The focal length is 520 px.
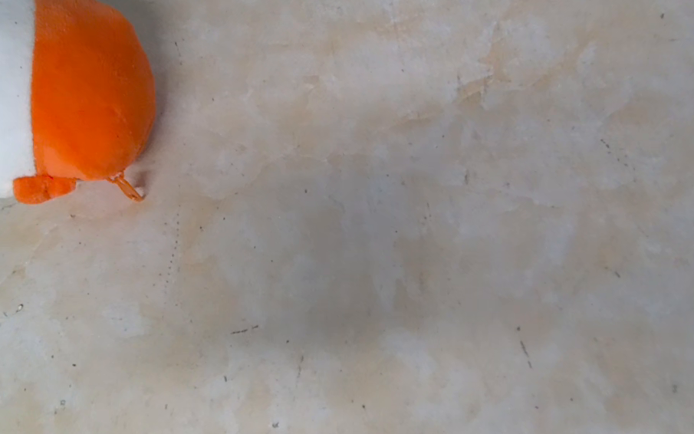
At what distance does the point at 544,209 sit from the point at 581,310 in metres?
0.047

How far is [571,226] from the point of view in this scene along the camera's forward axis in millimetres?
258

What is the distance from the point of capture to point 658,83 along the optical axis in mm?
293

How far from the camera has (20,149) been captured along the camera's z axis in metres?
0.195

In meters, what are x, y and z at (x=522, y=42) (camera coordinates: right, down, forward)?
(0.088, -0.082, 0.296)

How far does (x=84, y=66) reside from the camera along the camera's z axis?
0.207 metres

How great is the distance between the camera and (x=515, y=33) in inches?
11.74

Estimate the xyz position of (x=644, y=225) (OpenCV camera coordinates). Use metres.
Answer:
(0.136, 0.006, 0.262)

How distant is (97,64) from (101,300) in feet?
0.313

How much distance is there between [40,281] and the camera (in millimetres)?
224

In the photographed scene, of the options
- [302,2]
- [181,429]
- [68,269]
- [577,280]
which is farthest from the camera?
[302,2]

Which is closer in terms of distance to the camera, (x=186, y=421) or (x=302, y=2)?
(x=186, y=421)

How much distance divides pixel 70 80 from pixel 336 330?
147mm

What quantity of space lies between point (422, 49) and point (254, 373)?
7.03 inches

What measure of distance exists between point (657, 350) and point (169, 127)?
24.5cm

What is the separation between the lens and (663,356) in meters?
0.238

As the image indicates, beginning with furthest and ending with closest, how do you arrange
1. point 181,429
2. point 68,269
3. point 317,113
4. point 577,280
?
point 317,113 → point 577,280 → point 68,269 → point 181,429

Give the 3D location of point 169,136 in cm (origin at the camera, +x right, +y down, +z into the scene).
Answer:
(-9.1, -3.7, 25.7)

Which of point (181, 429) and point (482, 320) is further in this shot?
point (482, 320)

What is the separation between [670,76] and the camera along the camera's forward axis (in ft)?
0.970

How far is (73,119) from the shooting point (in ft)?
0.663

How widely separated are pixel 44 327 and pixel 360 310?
0.474 ft
